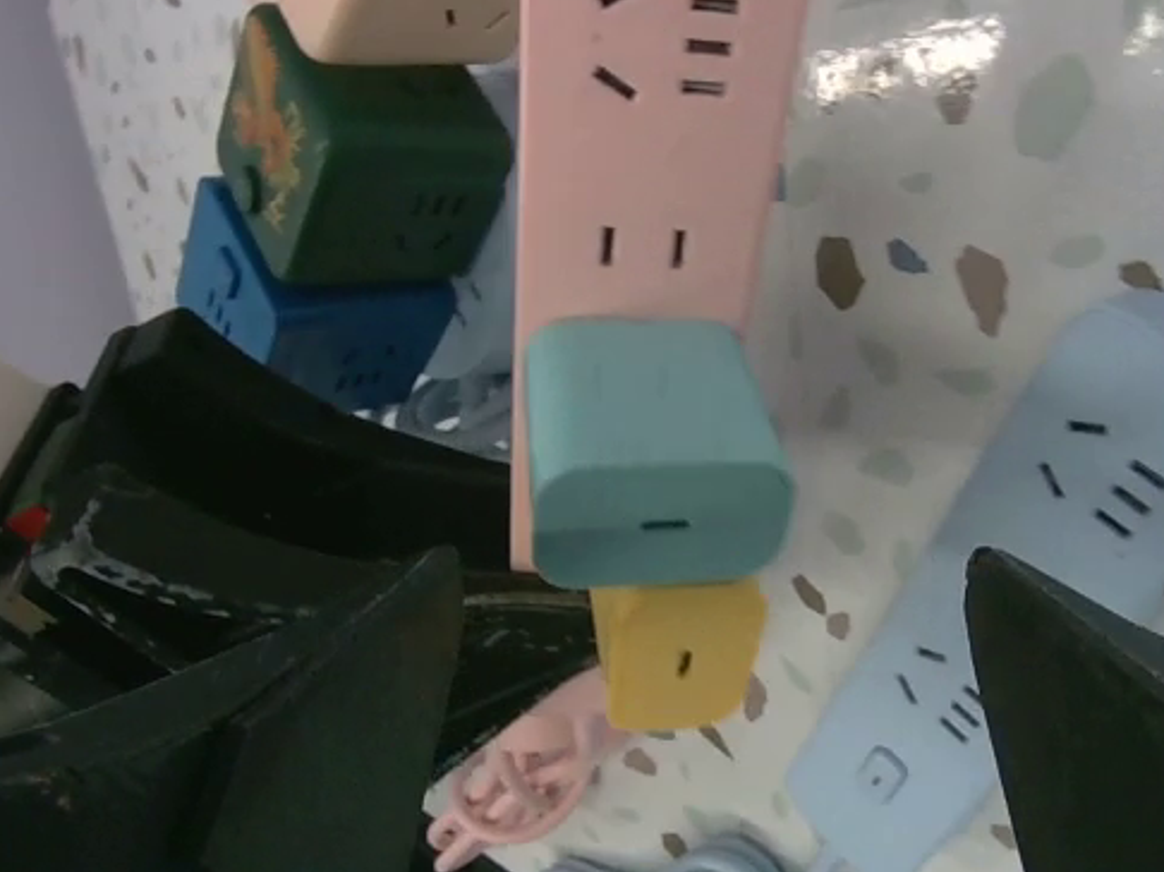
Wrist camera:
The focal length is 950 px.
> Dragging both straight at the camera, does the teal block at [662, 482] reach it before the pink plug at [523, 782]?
yes
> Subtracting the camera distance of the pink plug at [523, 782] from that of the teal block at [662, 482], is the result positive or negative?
negative
